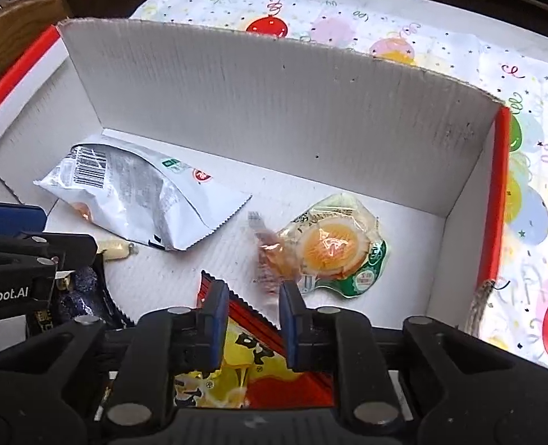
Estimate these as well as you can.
Operator: Which of the spot at (181, 223) and the spot at (243, 214) is the camera farther from?
Robot: The spot at (243, 214)
Operator: How far off is the spot at (53, 99) from whoever took this picture?
Robot: 25.3 centimeters
Operator: Hey, which is nearer the camera, the spot at (151, 18) or the spot at (479, 4)?
Robot: The spot at (151, 18)
